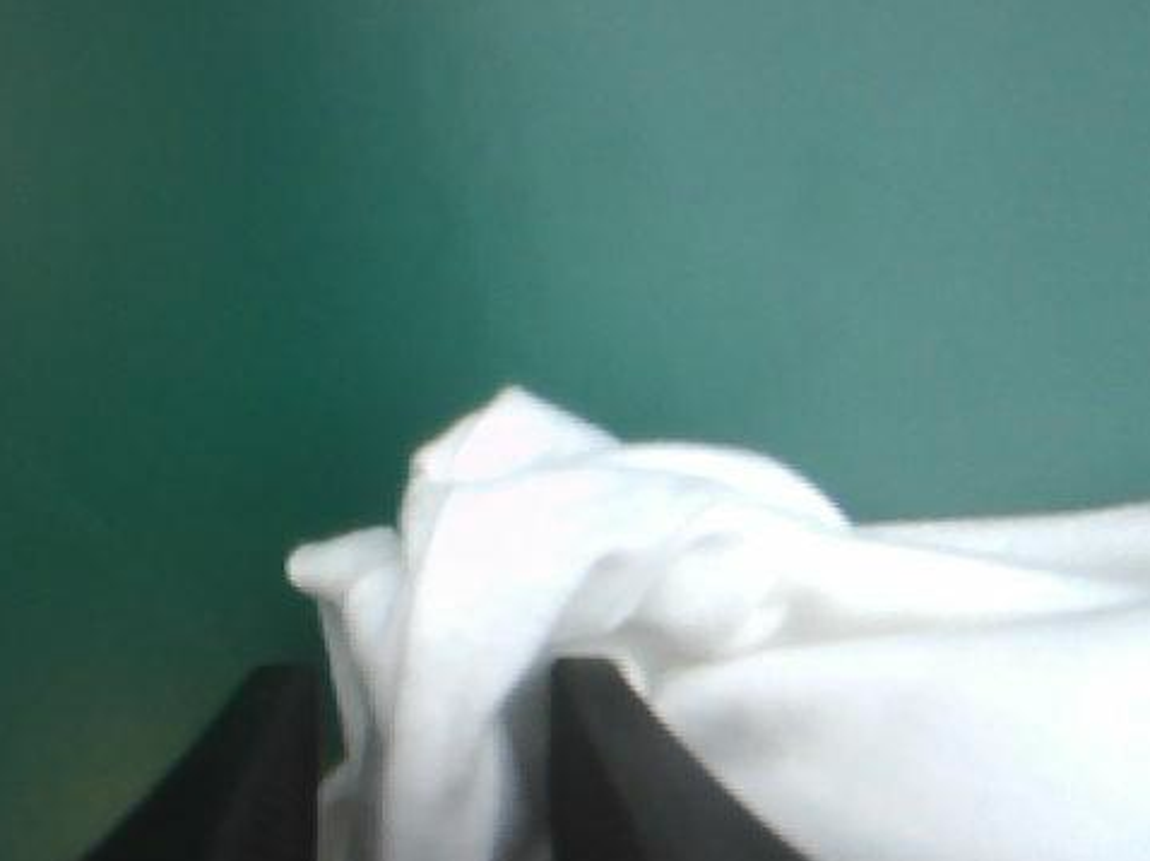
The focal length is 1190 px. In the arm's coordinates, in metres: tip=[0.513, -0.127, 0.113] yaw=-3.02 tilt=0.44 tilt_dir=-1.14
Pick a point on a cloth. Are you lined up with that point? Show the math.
Cloth: pixel (956, 708)
Where the gripper would land: (441, 746)
Offset right in the image ≈ 0.052 m
Offset up in the image ≈ 0.002 m
Image right, in the arm's axes = (cos(yaw), sin(yaw)) = (cos(-3.02), sin(-3.02)) = (-0.993, -0.121)
Image up, in the arm's axes = (-sin(yaw), cos(yaw)) = (0.121, -0.993)
Move = offset right × image right + offset up × image up = 0.052 × (-0.993, -0.121) + 0.002 × (0.121, -0.993) = (-0.051, -0.008) m
Target = tip + move = (0.513, -0.127) + (-0.051, -0.008) = (0.462, -0.135) m
Distance to move = √((-0.051)² + (-0.008)²) = 0.052 m
Lined up (within 0.02 m)? 0.052 ≥ 0.02, so no
